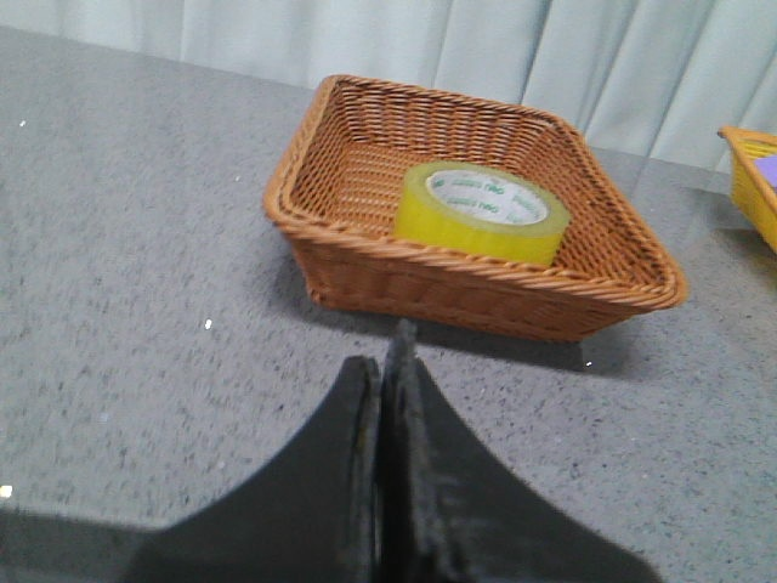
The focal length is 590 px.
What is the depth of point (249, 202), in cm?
45.7
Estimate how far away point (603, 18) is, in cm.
70.8
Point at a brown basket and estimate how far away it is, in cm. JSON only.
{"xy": [333, 191], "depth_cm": 47.0}
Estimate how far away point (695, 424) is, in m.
0.33
